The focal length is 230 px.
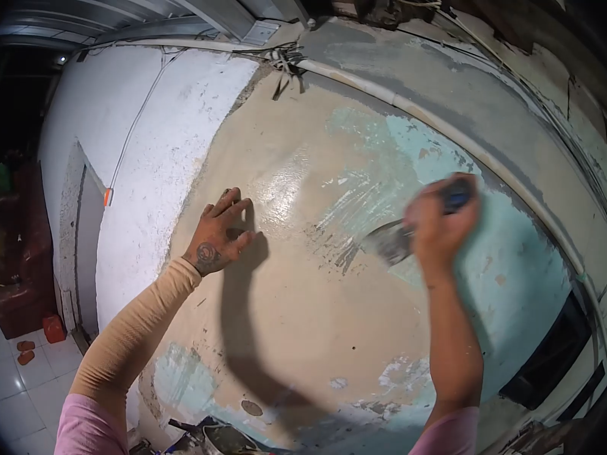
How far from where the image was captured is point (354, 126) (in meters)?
0.361

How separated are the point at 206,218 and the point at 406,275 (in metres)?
0.341

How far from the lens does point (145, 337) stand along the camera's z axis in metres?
0.235

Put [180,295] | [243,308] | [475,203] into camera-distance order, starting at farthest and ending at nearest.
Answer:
[243,308] > [180,295] > [475,203]

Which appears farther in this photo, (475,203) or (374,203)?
(374,203)

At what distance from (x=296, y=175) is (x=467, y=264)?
0.336 m

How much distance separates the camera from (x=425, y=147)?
33.2 centimetres

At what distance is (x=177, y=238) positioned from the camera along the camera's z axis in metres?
0.481

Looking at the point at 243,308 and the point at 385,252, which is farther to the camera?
the point at 243,308

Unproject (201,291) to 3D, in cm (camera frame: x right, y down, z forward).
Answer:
(-22.7, 14.2, 47.1)

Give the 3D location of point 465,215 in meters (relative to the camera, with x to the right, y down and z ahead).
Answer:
(0.173, -0.013, 0.206)

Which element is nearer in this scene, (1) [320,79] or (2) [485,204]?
(2) [485,204]

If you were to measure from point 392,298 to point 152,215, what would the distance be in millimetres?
575

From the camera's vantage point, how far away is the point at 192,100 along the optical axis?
0.457 meters

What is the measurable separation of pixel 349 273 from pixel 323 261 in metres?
0.049

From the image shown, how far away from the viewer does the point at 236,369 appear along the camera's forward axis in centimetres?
46.6

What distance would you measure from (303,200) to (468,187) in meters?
0.260

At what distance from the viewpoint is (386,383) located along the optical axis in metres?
0.372

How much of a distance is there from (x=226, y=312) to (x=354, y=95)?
49.4cm

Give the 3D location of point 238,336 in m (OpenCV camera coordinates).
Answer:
(-0.139, 0.235, 0.453)

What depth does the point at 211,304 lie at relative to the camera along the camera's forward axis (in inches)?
18.39

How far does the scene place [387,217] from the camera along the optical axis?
356mm

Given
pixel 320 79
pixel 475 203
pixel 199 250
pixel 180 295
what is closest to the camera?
pixel 475 203
